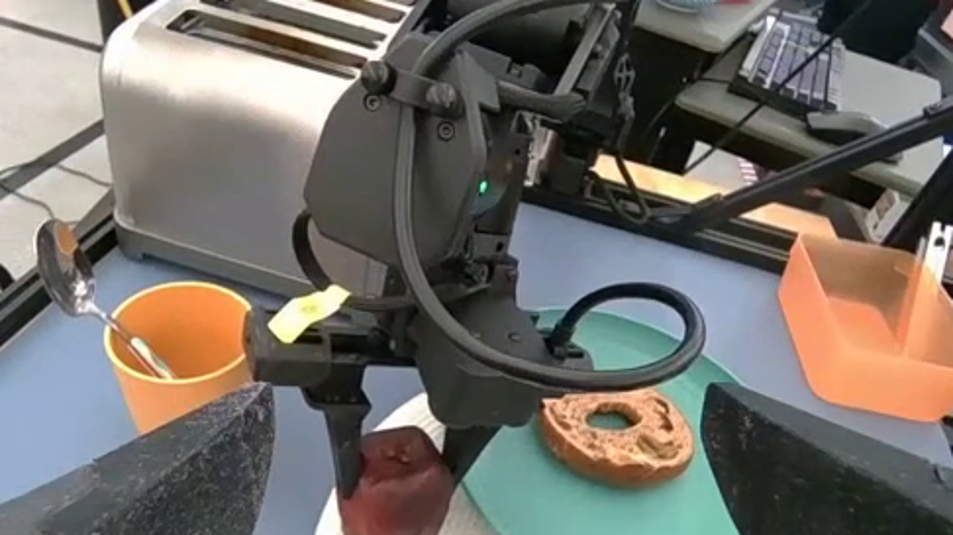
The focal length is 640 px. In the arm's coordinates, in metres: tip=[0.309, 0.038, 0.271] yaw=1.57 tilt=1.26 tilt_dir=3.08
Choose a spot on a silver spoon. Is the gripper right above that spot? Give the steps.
Silver spoon: pixel (85, 298)
Spot straight below the gripper: below the image
Offset right in the image: about -0.172 m
Offset up in the image: about 0.187 m
Image right, in the arm's axes = (cos(yaw), sin(yaw)) = (cos(1.57), sin(1.57)) = (0.001, 1.000)
Image up, in the arm's axes = (-sin(yaw), cos(yaw)) = (-1.000, 0.001)
Move = offset right * image right + offset up * image up = -0.172 * (0.001, 1.000) + 0.187 * (-1.000, 0.001) = (-0.187, -0.172) m
Goal = tip + move = (0.309, 0.038) + (-0.187, -0.172) = (0.122, -0.134) m
Distance to move = sqrt((-0.187)^2 + (-0.172)^2) = 0.254 m
Lined up (within 0.02 m)? 0.254 >= 0.02, so no
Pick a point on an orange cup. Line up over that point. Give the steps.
Orange cup: pixel (179, 347)
Spot straight below the gripper: below the image
Offset right in the image: about -0.136 m
Offset up in the image: about 0.216 m
Image right, in the arm's axes = (cos(yaw), sin(yaw)) = (cos(1.57), sin(1.57)) = (0.001, 1.000)
Image up, in the arm's axes = (-sin(yaw), cos(yaw)) = (-1.000, 0.001)
Move = offset right * image right + offset up * image up = -0.136 * (0.001, 1.000) + 0.216 * (-1.000, 0.001) = (-0.216, -0.136) m
Goal = tip + move = (0.309, 0.038) + (-0.216, -0.136) = (0.093, -0.098) m
Distance to move = sqrt((-0.216)^2 + (-0.136)^2) = 0.255 m
Lined up to begin with (within 0.02 m)? 0.255 >= 0.02, so no
